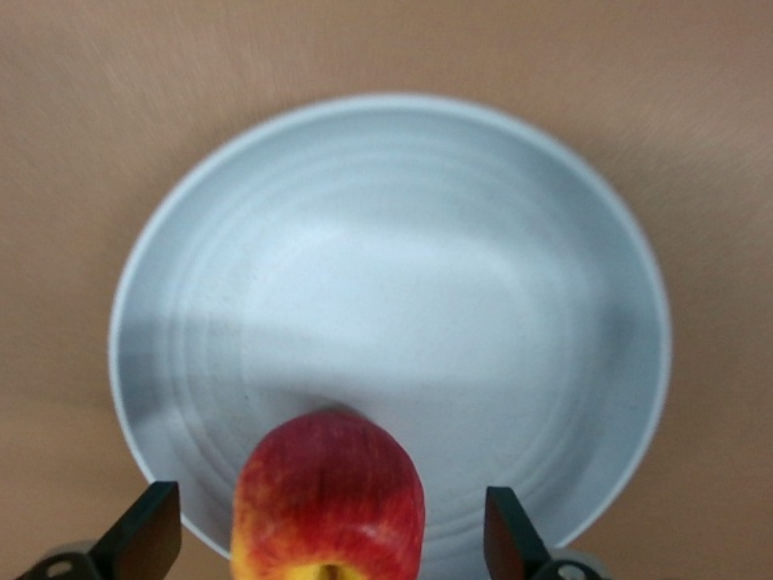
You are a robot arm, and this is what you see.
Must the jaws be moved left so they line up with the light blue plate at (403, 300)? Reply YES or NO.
NO.
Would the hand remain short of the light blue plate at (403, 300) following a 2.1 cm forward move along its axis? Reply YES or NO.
YES.
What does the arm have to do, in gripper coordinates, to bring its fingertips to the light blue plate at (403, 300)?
2.4 cm right, 6.7 cm up and 3.7 cm forward.
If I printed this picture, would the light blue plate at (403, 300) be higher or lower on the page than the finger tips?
Higher.
